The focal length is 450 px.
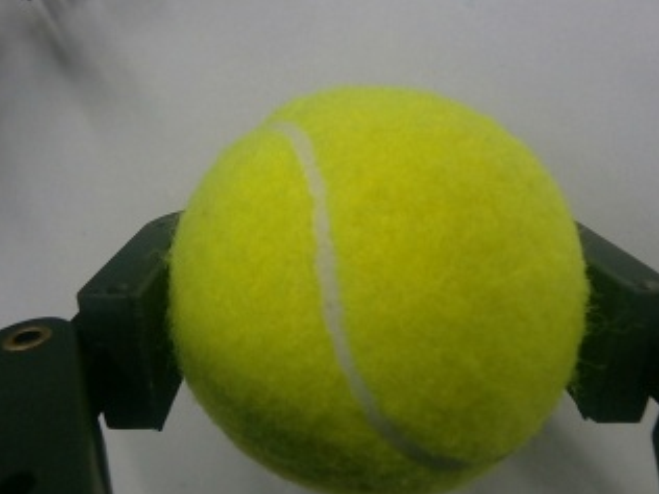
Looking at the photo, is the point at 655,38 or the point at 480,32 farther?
the point at 480,32

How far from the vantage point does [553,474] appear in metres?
0.11

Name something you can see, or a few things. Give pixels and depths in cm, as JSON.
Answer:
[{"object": "ball", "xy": [374, 288], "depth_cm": 5.6}]

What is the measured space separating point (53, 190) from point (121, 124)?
0.04 m

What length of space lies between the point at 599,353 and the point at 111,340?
0.269 feet

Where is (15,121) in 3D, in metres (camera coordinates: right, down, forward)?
(-0.169, -0.068, 0.240)

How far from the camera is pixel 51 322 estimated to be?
0.07 meters

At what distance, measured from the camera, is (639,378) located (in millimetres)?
76

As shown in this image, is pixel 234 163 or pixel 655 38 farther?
pixel 655 38

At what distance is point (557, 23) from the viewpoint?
16.0 centimetres

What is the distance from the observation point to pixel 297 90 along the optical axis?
18.4cm

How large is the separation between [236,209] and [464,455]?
0.05 metres

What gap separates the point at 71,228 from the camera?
19.7cm

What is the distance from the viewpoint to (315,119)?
66mm

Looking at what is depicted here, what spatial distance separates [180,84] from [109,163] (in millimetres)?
49

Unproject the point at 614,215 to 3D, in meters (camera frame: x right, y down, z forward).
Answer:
(0.083, -0.009, 0.132)

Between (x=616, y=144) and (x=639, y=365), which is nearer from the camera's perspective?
(x=639, y=365)

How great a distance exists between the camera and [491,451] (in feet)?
0.20
